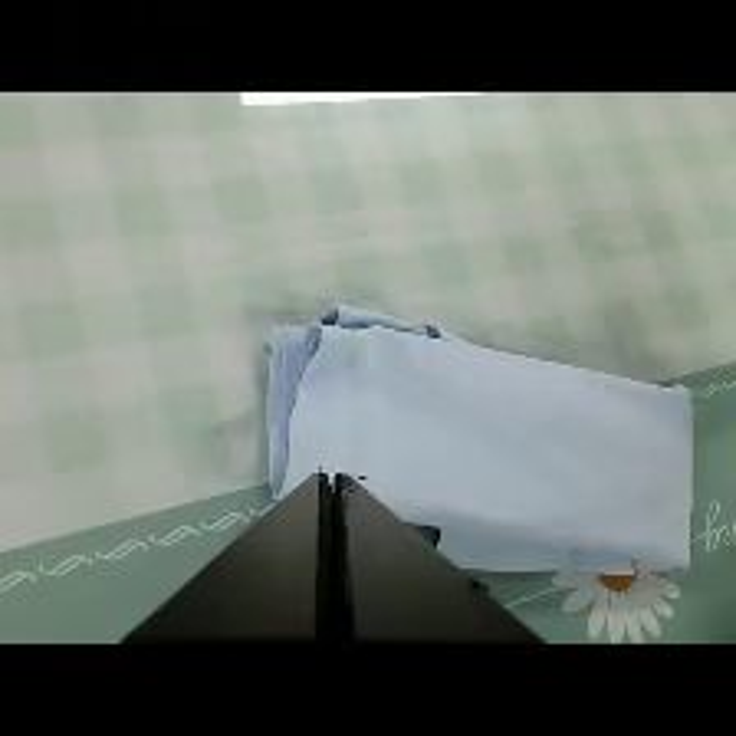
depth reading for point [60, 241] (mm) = 547
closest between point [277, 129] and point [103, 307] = point [103, 307]
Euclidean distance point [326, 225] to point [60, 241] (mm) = 199
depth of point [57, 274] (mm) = 540
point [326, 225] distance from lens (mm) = 620
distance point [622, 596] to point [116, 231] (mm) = 472
